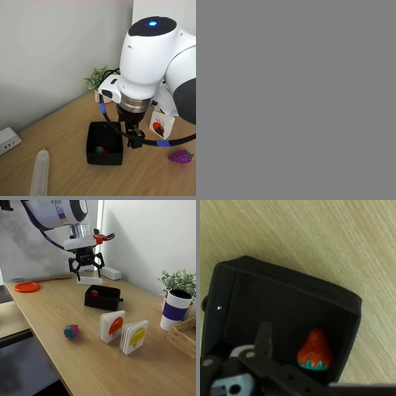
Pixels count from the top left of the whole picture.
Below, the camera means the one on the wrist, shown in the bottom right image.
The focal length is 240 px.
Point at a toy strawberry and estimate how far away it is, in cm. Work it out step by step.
Location: (314, 349)
Opposite edges: (307, 369), (326, 337)
Apparent span = sqrt((326 - 307)**2 + (369 - 337)**2) = 37 px
True span ~ 5.0 cm
Distance = focal length * true span / apparent span = 240 * 5.0 / 37 = 32.4 cm
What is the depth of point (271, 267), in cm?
29.3
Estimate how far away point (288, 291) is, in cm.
31.7
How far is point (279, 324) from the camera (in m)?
0.334
